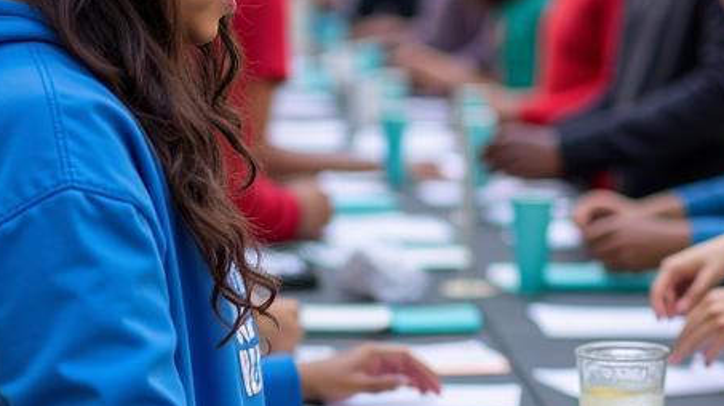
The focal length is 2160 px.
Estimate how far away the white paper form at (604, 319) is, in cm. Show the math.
Opposite edges: (532, 320), (680, 325)
Real size ≈ 29.4 cm
Size in pixels = √((680 - 532)² + (325 - 320)²) = 148 px
Depth = focal length · real size / size in pixels = 2160 · 29.4 / 148 = 429.1 cm
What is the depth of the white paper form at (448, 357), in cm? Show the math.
Opposite edges: (399, 346), (510, 371)
Real size ≈ 21.0 cm
Size in pixels = √((510 - 399)² + (371 - 346)²) = 114 px
Depth = focal length · real size / size in pixels = 2160 · 21.0 / 114 = 397.9 cm
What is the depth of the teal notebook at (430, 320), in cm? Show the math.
Opposite edges: (389, 322), (482, 318)
Real size ≈ 18.6 cm
Size in pixels = √((482 - 389)² + (322 - 318)²) = 93 px
Depth = focal length · real size / size in pixels = 2160 · 18.6 / 93 = 432.0 cm
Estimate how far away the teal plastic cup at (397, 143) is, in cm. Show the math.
Opposite edges: (393, 104), (396, 191)
Real size ≈ 27.0 cm
Size in pixels = √((396 - 393)² + (191 - 104)²) = 87 px
Depth = focal length · real size / size in pixels = 2160 · 27.0 / 87 = 670.3 cm
